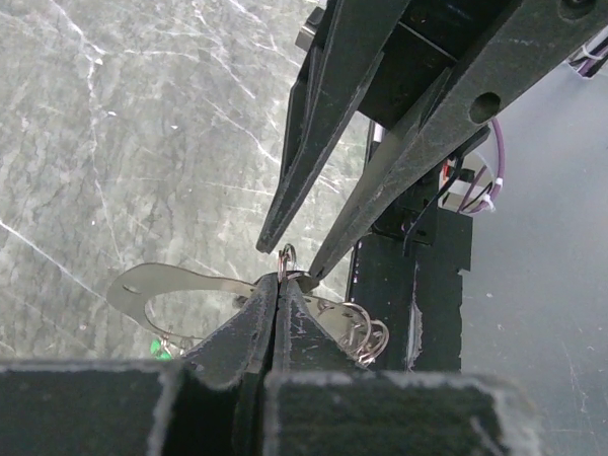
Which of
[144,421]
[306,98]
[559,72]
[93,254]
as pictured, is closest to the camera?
[144,421]

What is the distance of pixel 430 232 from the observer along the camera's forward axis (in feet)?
1.532

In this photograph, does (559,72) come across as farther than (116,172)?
Yes

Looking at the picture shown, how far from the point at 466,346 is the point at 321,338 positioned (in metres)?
0.379

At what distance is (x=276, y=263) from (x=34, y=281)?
0.215 meters

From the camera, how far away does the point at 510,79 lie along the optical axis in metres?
0.125

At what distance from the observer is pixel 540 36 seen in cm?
11.6

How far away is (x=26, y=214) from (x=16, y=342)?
119mm

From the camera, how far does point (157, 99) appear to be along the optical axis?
1.589 ft

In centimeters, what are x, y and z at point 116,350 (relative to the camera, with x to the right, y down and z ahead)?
(-16.0, 10.4, 36.8)

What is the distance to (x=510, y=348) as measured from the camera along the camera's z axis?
0.433m

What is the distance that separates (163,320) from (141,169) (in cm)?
15.8

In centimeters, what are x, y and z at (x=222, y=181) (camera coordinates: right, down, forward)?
(-8.5, -4.8, 45.5)

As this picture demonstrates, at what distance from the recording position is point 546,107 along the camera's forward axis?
594 millimetres

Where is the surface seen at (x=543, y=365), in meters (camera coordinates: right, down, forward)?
(0.239, 0.137, 0.433)

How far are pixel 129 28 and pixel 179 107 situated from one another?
131mm

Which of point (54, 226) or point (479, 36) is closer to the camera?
point (479, 36)

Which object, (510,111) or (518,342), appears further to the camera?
(510,111)

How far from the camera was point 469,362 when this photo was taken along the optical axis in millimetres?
419

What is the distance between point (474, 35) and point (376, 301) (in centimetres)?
32.1

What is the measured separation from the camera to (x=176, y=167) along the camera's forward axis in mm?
453

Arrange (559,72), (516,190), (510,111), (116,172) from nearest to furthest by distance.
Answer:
(116,172) < (516,190) < (510,111) < (559,72)

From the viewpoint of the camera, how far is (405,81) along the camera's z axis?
0.534 ft
